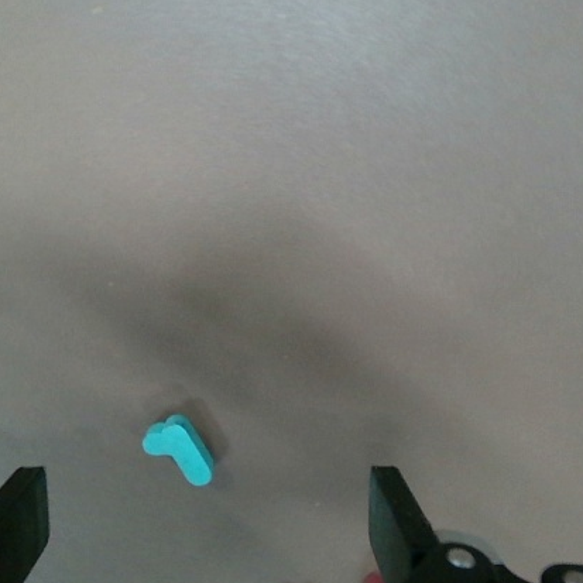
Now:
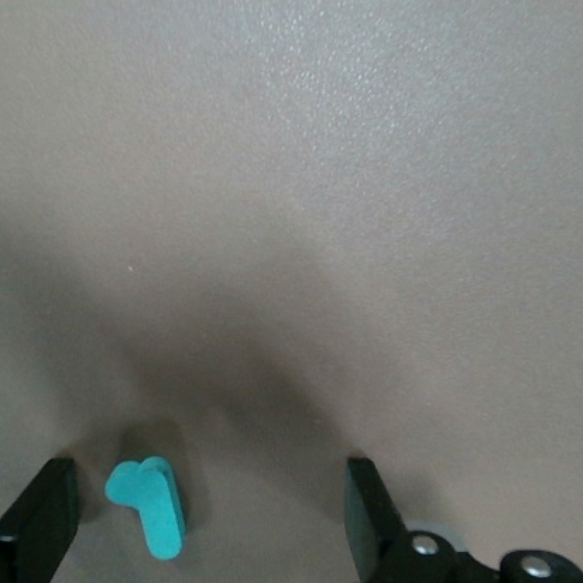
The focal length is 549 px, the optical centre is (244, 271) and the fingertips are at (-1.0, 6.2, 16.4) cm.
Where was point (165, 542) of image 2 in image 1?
[198, 474]
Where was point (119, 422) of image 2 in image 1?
[140, 395]
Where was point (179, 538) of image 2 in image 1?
[209, 470]
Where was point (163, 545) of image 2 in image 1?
[196, 476]
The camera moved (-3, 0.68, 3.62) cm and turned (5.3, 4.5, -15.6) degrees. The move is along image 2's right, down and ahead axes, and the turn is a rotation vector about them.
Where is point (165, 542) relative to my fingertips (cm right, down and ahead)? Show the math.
Same point in image 1: (198, 474)
Lens distortion: small
Without the rotation = (198, 474) rotated by (-5.3, -4.5, 15.6) degrees = (89, 509)
Disparity in x = 89 - 165 = -76 px
Pixels from centre = 89 - 244 = -155 px
Depth = (focal length · move right - pixels from centre · move ahead) / disparity = (549 · (-3) - (-155) · 3.62) / (-76) = (-1647 - (-561.1)) / (-76) = -1085.9 / (-76) = 14.3 cm
Right of the camera = (x - centre x) · depth / focal length = (165 - 244) · 14.3 / 549 = -2.1 cm
Down from the camera = (y - centre y) · depth / focal length = (542 - 271) · 14.3 / 549 = 7.1 cm
From the fingertips = (right, down, depth) - fingertips = (-2.1, 7.1, 14.3) - (-1.0, 6.2, 16.4) = (-1.1, 0.9, -2.1) cm
Between the fingers? yes
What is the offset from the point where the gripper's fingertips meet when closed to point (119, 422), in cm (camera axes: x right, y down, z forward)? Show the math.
Same point in image 1: (140, 395)
Lens distortion: small
Without the rotation = (140, 395) rotated by (-5.3, -4.5, 15.6) degrees = (54, 412)
Disparity in x = 54 - 119 = -65 px
Pixels from centre = 54 - 244 = -190 px
Depth = (focal length · move right - pixels from centre · move ahead) / disparity = (549 · (-3) - (-190) · 3.62) / (-65) = (-1647 - (-687.8)) / (-65) = -959.2 / (-65) = 14.8 cm
Right of the camera = (x - centre x) · depth / focal length = (119 - 244) · 14.8 / 549 = -3.4 cm
Down from the camera = (y - centre y) · depth / focal length = (422 - 271) · 14.8 / 549 = 4.1 cm
From the fingertips = (right, down, depth) - fingertips = (-3.4, 4.1, 14.8) - (-1.0, 6.2, 16.4) = (-2.4, -2.1, -1.6) cm
Between the fingers? no
